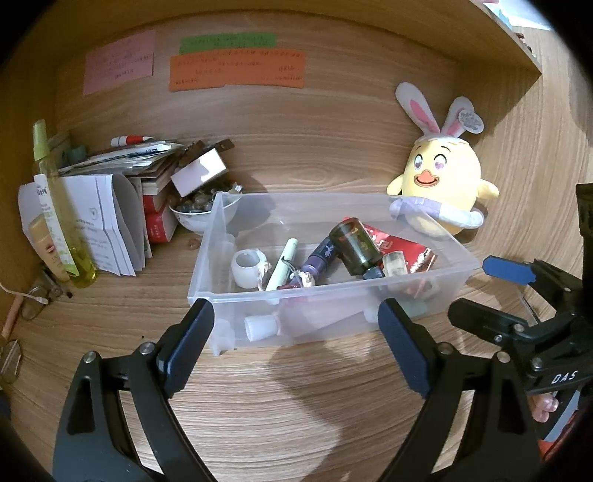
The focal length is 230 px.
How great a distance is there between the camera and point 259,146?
33.8 centimetres

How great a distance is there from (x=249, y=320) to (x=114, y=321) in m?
0.17

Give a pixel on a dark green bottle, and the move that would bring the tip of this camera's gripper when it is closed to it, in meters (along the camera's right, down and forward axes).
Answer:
(356, 243), offset (0.062, -0.031, 0.098)

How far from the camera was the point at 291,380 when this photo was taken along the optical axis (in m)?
0.16

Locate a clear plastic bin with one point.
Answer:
[230, 226]

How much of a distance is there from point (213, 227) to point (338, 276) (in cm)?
14.8

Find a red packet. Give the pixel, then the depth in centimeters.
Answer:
(397, 247), 24.2 centimeters

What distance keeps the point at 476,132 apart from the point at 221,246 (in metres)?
0.44

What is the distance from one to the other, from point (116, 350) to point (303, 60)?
0.44 meters

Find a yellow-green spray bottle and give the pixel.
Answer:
(59, 208)

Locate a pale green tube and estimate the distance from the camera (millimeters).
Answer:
(284, 263), 242 millimeters

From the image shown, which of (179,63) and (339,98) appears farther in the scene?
(339,98)

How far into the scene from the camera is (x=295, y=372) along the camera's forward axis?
0.538 feet

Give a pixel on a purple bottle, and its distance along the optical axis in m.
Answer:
(321, 256), 0.247 m

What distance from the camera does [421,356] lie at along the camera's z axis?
0.07 meters

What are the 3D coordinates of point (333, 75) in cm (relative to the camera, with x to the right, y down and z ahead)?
(5.9, -26.3, 29.3)

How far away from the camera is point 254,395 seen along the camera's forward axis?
0.14m

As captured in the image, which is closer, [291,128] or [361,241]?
[361,241]

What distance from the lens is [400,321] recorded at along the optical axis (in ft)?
0.29

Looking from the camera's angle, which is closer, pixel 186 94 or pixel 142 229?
pixel 142 229

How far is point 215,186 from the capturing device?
1.031 feet

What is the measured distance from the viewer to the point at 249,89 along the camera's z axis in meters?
0.28

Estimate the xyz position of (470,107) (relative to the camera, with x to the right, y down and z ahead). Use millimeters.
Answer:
(328, -247, 277)
